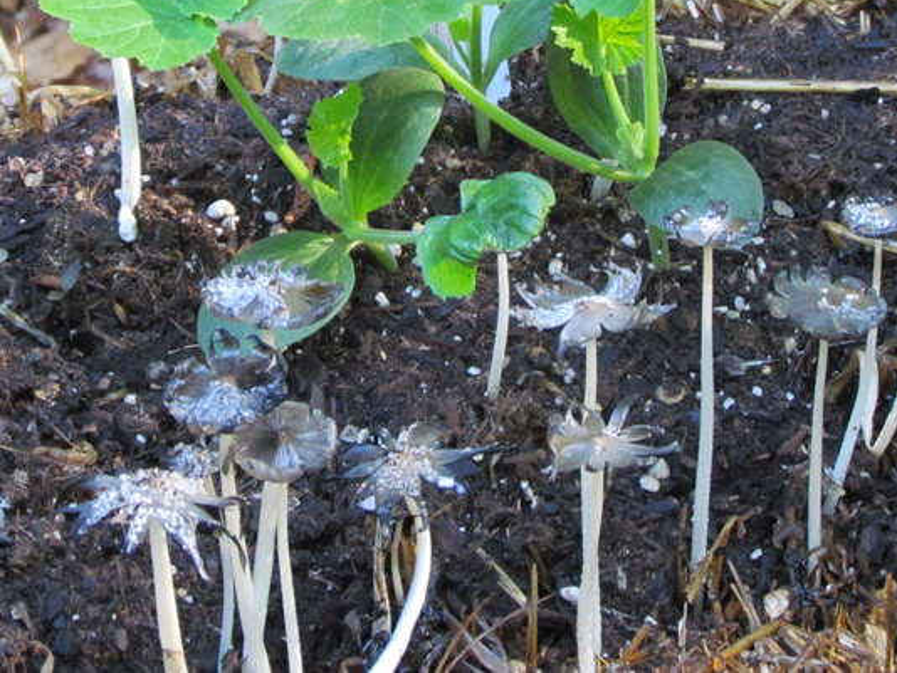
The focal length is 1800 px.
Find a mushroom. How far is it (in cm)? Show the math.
Position in the image: (706, 237)
Edges: (699, 563), (713, 200)
Span in pixels = √((713 - 699)² + (563 - 200)²) = 363 px
True span ≈ 10.3 cm
Depth = focal length · true span / span in pixels = 1800 · 10.3 / 363 = 51.1 cm
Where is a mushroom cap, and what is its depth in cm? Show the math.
Position in the image: (825, 304)
Edges: (770, 294), (884, 316)
Span in pixels = √((884 - 770)² + (316 - 294)²) = 116 px
True span ≈ 3.2 cm
Depth = focal length · true span / span in pixels = 1800 · 3.2 / 116 = 49.7 cm
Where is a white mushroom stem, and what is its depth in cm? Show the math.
Position in the image: (706, 417)
Edges: (696, 564), (713, 249)
Span in pixels = √((713 - 696)² + (564 - 249)²) = 315 px
True span ≈ 9.5 cm
Depth = focal length · true span / span in pixels = 1800 · 9.5 / 315 = 54.3 cm
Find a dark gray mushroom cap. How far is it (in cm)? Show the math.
Position in the image: (227, 386)
Edges: (170, 412), (284, 361)
Span in pixels = √((284 - 170)² + (412 - 361)²) = 125 px
True span ≈ 3.1 cm
Depth = focal length · true span / span in pixels = 1800 · 3.1 / 125 = 44.6 cm
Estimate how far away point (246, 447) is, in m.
0.457
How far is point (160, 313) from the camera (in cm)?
62.5
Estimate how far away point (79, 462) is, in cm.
57.3
